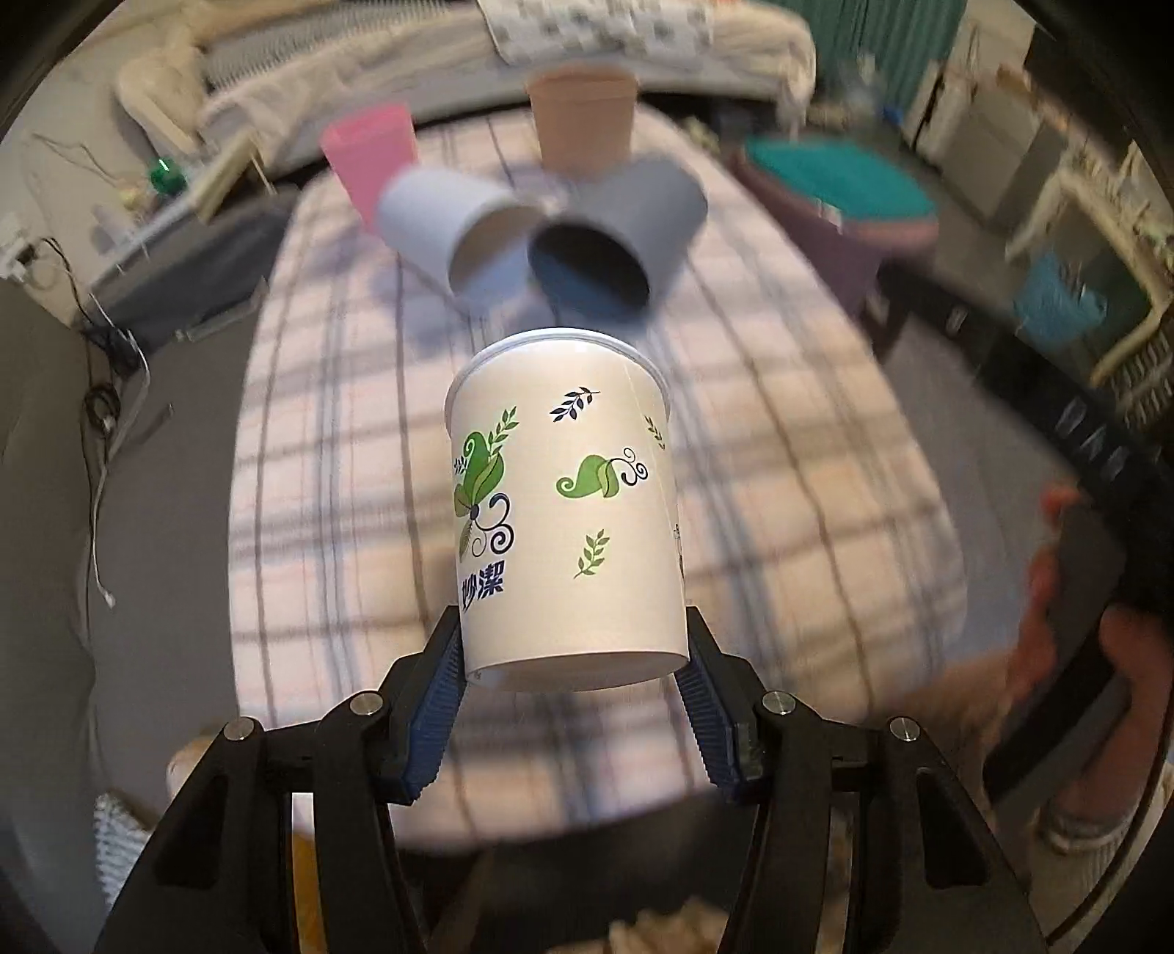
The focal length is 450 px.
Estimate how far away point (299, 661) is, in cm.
17.8
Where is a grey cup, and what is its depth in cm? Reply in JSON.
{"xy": [609, 256], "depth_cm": 24.3}
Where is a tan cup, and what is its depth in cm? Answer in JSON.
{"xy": [596, 140], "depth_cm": 26.4}
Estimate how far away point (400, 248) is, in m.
0.222
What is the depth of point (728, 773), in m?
0.065
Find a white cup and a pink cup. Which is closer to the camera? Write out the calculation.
White cup: pixel (564, 492), depth ≈ 9.5 cm
Pink cup: pixel (368, 147), depth ≈ 20.7 cm
Comparison: 9.5 < 20.7
Answer: white cup
